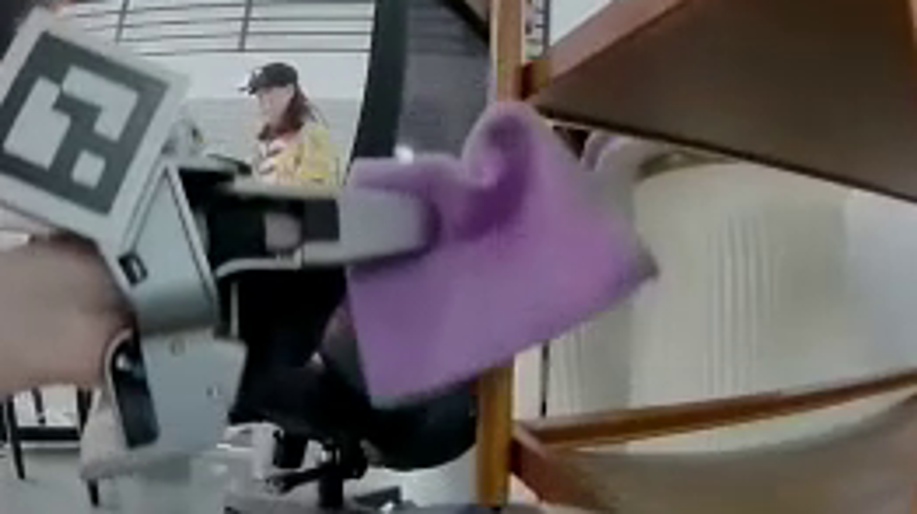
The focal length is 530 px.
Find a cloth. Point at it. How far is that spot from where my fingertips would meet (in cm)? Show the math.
Where the fingertips would meet: at (468, 504), depth: about 10.7 cm
Cloth: at (523, 257), depth: about 26.3 cm
Ahead = object depth - fingertip depth = 26.3 - 10.7 = 15.6 cm
Right of the fingertips: about 1.8 cm
Down from the fingertips: about -5.3 cm
Distance = sqrt(ahead^2 + right^2 + down^2) = sqrt(15.6^2 + 1.8^2 + (-5.3)^2) = 16.6 cm
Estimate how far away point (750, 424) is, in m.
0.40
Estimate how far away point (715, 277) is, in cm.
55.9
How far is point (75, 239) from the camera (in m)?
0.15
